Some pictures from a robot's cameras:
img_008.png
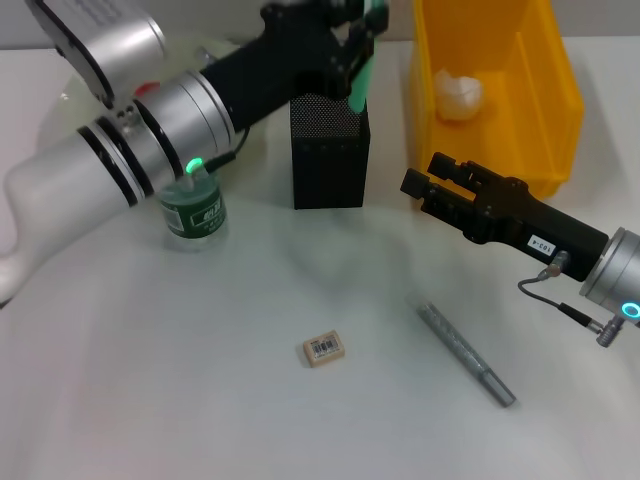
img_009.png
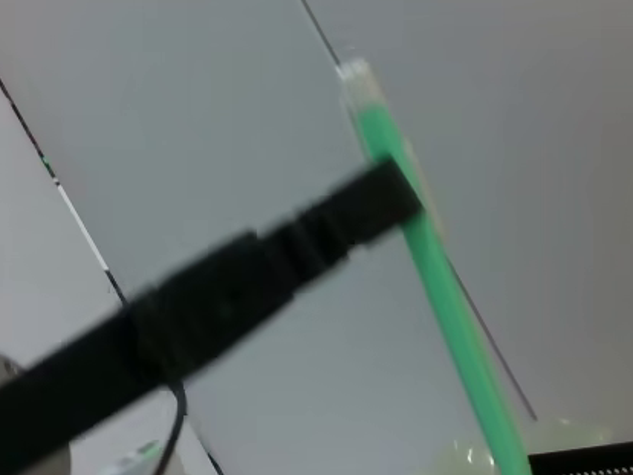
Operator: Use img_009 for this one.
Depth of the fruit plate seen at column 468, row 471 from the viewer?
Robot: 0.567m, roughly.
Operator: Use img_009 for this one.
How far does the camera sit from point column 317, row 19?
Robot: Maybe 0.599m.
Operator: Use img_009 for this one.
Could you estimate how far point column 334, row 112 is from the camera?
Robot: Close to 0.623m.
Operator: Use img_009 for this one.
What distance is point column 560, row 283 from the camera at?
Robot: Approximately 0.560m.
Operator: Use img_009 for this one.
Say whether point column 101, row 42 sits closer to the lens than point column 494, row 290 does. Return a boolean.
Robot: false
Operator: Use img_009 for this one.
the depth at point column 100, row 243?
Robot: Close to 0.899m.
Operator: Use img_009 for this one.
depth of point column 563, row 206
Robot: Roughly 0.536m.
